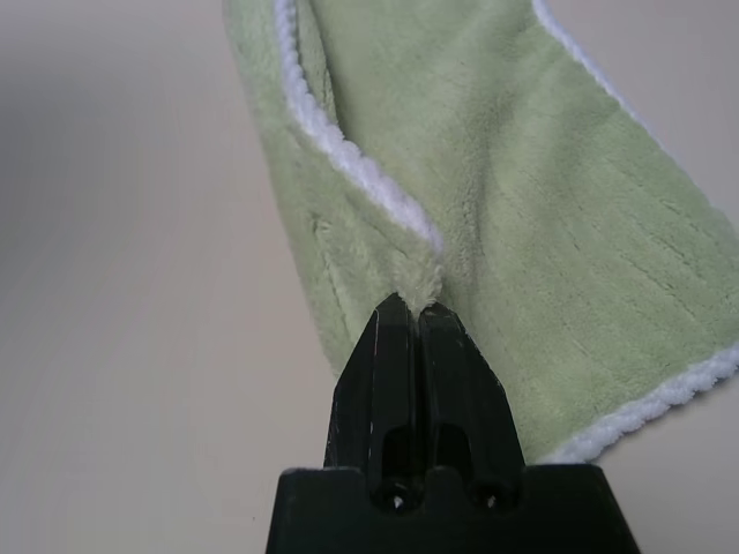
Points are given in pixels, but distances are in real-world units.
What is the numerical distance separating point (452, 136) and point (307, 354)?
108mm

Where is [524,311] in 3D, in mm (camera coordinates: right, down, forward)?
(58, 11, 163)

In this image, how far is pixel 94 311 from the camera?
175 millimetres

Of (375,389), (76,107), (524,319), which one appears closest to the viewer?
(375,389)

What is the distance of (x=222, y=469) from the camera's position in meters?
0.150

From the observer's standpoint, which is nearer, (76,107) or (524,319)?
(524,319)

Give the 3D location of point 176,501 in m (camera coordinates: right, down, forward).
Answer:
(-0.061, 0.073, 0.146)

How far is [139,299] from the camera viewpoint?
0.581ft

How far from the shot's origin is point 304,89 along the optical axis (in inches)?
7.24

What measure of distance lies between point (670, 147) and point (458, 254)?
0.129 meters

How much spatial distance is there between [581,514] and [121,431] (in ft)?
0.490

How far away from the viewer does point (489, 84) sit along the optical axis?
204mm

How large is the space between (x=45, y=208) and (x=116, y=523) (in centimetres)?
13.7

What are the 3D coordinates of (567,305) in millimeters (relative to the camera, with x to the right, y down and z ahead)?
(74, 9, 163)

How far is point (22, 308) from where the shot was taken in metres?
0.175

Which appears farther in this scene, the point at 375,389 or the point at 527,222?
the point at 527,222

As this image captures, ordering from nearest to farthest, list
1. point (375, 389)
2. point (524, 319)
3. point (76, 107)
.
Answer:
point (375, 389), point (524, 319), point (76, 107)

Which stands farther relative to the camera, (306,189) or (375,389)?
(306,189)

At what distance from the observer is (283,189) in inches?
7.33

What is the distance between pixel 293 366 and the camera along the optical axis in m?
0.166

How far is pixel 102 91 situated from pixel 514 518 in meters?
0.262

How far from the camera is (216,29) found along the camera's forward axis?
0.249 metres

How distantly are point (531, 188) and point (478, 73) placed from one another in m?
0.064
